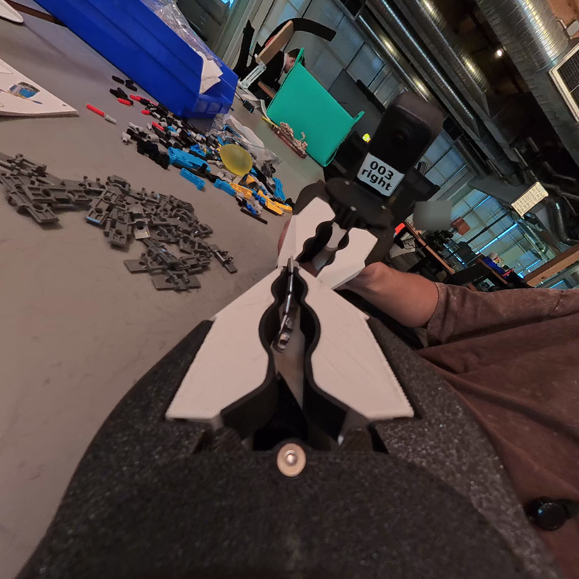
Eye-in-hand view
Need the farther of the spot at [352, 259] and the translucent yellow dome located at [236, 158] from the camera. the translucent yellow dome located at [236, 158]
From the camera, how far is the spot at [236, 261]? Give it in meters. about 0.289 m
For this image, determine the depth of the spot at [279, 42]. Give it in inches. about 52.7 in
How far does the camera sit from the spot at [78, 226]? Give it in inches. about 7.5 in
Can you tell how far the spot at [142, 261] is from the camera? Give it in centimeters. about 20.1 cm
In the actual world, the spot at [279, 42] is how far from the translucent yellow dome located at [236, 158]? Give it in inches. about 54.5 in
